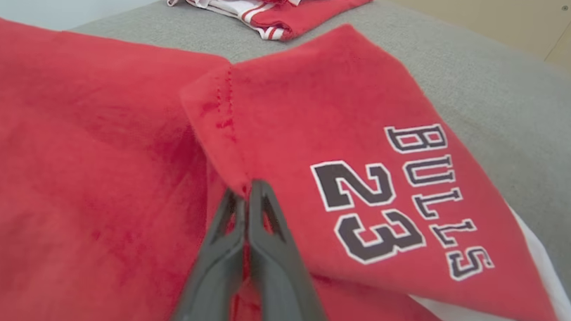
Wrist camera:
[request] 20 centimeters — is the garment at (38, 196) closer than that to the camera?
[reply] yes
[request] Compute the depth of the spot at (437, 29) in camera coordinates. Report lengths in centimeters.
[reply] The spot at (437, 29) sits about 44.4 centimeters away.
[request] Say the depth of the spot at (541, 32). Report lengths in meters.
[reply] Around 1.023 meters.
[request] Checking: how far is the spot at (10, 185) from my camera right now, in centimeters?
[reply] Roughly 11.0 centimeters.
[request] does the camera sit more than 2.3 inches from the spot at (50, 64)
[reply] yes
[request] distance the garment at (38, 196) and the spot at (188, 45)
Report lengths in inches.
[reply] Straight line: 8.0 inches.
